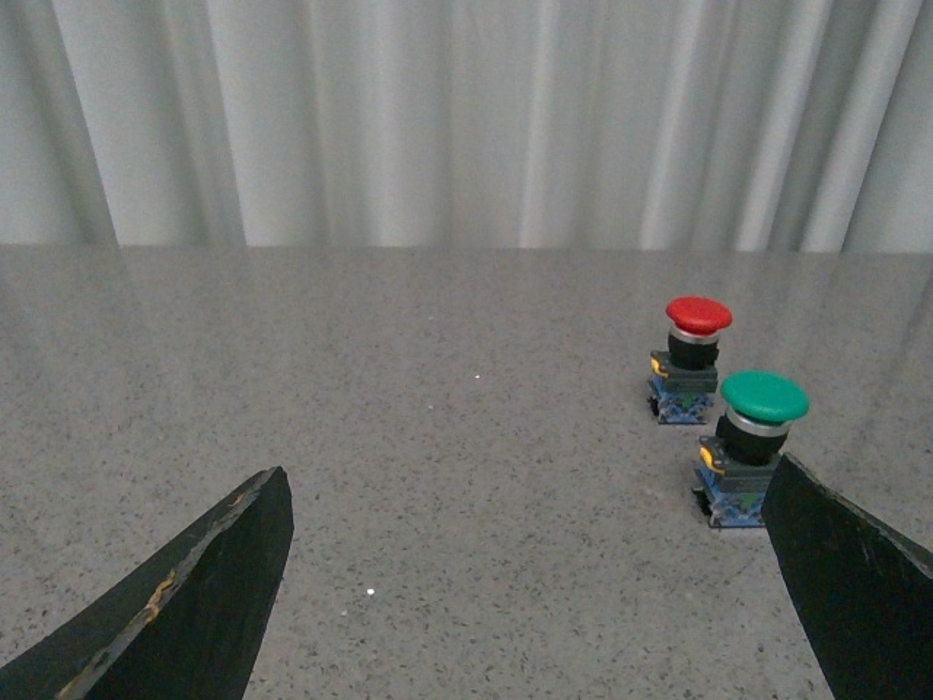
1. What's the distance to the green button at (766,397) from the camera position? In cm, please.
approx. 26.9 centimetres
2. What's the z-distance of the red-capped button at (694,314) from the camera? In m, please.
approx. 0.345 metres
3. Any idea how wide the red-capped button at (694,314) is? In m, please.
approx. 0.036 metres
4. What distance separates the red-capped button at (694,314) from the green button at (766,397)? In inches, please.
approx. 3.5 inches
